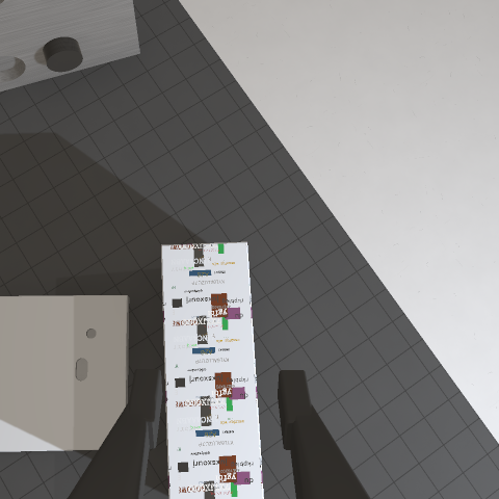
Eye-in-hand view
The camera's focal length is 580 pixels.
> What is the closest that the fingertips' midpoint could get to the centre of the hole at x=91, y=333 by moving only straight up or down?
9cm
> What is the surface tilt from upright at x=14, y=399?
90°
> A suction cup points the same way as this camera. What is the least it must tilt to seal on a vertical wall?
76°
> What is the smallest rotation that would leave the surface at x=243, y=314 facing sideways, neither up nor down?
90°
